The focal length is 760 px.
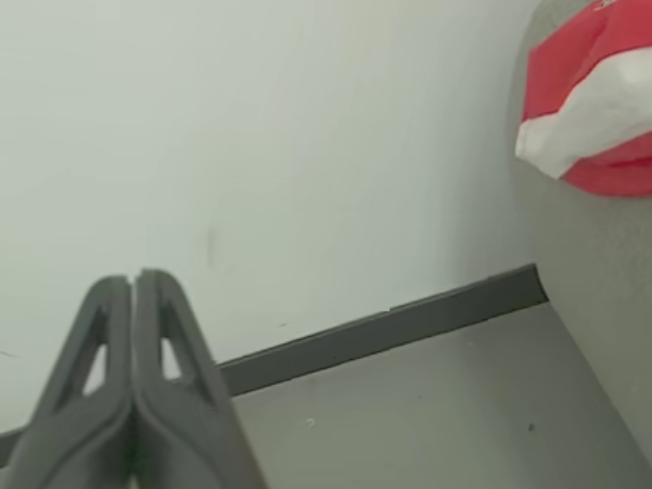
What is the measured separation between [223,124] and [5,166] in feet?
0.553

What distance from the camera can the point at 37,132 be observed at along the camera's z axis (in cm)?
55.2

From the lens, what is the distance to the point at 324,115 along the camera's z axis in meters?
0.597

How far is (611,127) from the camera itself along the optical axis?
36.7 centimetres

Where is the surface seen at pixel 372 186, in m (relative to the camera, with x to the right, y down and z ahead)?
(0.032, -0.043, 0.625)

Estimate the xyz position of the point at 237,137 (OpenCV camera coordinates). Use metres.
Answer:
(-0.066, -0.081, 0.589)

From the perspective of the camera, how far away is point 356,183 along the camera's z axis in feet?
2.039

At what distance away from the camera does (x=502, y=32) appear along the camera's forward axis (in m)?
0.602

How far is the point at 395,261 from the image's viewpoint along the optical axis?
653 millimetres

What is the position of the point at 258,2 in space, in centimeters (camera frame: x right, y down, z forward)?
(-4.8, -16.7, 55.7)

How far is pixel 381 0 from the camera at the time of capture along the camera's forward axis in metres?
0.575

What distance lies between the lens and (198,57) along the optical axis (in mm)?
561

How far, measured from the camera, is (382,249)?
0.646m
